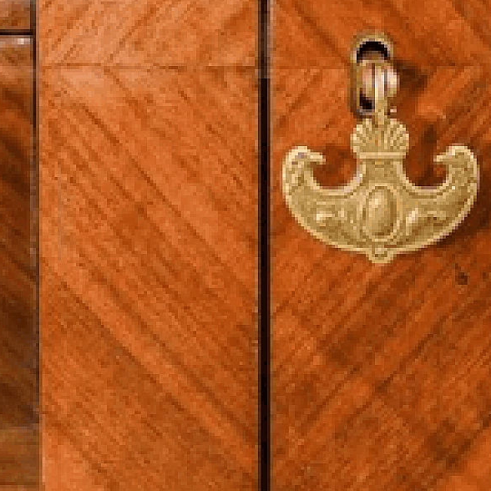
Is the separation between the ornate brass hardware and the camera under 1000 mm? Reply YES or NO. YES
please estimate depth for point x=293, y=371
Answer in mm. 653 mm
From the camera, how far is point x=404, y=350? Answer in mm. 653 mm
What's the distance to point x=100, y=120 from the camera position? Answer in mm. 647 mm
